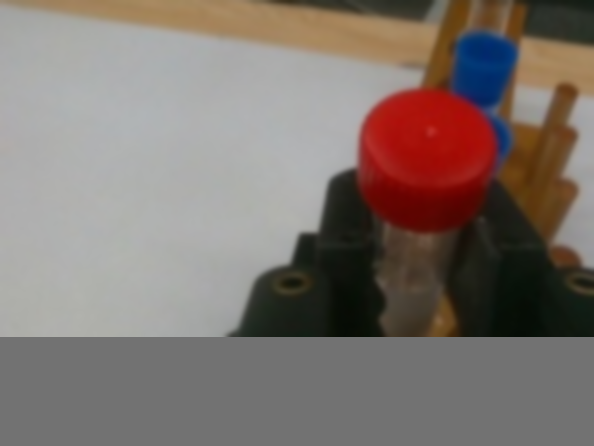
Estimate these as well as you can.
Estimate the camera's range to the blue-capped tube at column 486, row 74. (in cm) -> 11.8 cm.
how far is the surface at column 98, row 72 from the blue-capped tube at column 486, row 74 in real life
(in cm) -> 32.2 cm.
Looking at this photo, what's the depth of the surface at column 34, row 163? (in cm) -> 31.0 cm.
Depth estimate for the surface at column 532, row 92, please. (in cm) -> 30.2 cm.
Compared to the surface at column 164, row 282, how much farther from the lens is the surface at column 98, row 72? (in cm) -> 13.8 cm.
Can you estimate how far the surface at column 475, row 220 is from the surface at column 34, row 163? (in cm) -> 29.6 cm.
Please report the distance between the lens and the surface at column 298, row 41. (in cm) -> 41.3 cm.
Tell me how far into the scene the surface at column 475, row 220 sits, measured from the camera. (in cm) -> 7.9 cm.
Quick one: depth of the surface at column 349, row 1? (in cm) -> 170.4 cm.
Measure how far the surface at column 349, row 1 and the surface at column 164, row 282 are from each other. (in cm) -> 162.2 cm.
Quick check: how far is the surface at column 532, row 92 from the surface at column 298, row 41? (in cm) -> 19.8 cm.
